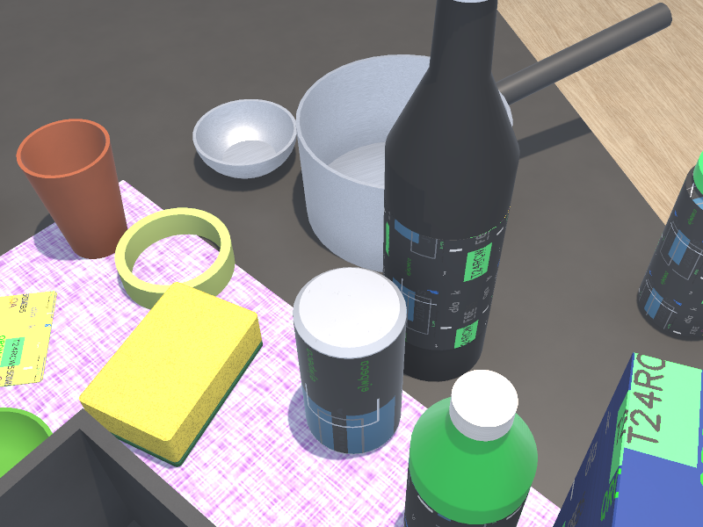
Depth comparison of the bottle at 470,458 and the sponge at 174,372: the farther is the sponge.
The camera's distance to pixel 462,316 is greater than its distance to pixel 661,452 by eight inches.
The distance between the lens and pixel 90,6 is thirty-five inches.
The z-distance from the camera to the bowl at 245,137 is twenty-eight inches.
From the lens, the can at 351,357 is about sixteen inches away.
